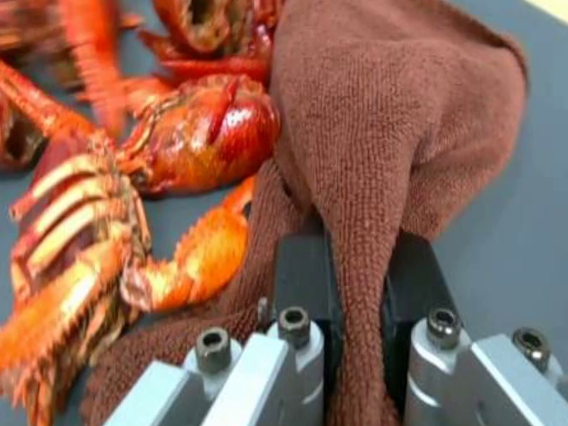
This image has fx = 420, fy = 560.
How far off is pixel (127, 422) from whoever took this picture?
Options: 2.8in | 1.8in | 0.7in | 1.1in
2.8in
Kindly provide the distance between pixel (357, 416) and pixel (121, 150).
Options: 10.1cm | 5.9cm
10.1cm
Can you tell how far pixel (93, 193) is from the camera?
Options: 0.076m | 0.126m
0.126m
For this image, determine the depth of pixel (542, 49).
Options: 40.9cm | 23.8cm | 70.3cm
23.8cm
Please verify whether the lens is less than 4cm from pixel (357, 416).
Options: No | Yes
No
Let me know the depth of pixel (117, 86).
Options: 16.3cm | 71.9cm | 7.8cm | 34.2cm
16.3cm
